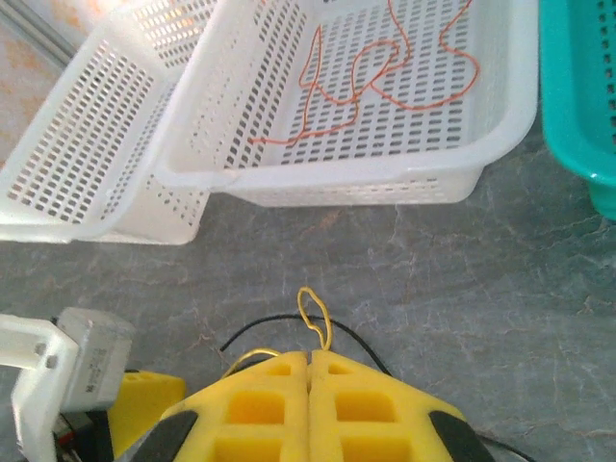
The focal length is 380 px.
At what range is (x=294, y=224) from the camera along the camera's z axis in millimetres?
343

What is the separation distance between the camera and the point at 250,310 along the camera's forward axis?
322mm

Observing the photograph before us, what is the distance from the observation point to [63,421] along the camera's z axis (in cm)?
19.5

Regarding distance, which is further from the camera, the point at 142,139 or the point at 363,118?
the point at 142,139

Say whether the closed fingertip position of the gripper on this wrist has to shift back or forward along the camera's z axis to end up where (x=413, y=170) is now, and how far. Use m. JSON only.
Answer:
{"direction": "forward", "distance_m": 0.098}

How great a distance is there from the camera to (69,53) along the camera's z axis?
0.701m

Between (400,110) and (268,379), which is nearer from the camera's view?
(268,379)

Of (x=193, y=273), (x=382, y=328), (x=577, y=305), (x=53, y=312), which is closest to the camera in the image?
(x=577, y=305)

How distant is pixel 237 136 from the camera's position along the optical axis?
35.4cm

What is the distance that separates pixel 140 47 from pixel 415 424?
614mm

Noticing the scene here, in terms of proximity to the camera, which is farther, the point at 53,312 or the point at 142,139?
the point at 142,139

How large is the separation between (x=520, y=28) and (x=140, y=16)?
19.26 inches

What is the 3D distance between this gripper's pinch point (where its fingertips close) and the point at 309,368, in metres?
0.014

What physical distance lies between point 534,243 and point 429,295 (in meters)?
0.077

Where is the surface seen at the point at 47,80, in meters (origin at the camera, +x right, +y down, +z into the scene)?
(-0.491, -0.274, 0.692)

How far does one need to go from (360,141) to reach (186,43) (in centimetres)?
32.4

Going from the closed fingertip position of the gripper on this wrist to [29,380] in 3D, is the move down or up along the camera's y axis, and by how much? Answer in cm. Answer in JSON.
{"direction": "down", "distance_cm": 3.5}

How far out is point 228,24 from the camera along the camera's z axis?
14.11 inches

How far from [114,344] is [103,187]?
1.198 ft

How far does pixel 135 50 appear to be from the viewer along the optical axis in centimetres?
53.3

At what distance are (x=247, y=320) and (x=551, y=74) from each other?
267 millimetres

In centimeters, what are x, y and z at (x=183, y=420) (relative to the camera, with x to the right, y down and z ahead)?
(-2.1, 3.2, 6.2)

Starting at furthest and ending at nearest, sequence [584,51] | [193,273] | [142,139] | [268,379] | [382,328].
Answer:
[142,139] → [193,273] → [584,51] → [382,328] → [268,379]

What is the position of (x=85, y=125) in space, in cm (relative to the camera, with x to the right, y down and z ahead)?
(-29.3, -13.2, 48.3)

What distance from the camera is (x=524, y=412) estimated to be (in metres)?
0.212

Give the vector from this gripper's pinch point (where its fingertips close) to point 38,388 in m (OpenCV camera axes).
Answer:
(-0.122, 0.036, 0.072)

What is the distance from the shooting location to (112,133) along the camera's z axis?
505 millimetres
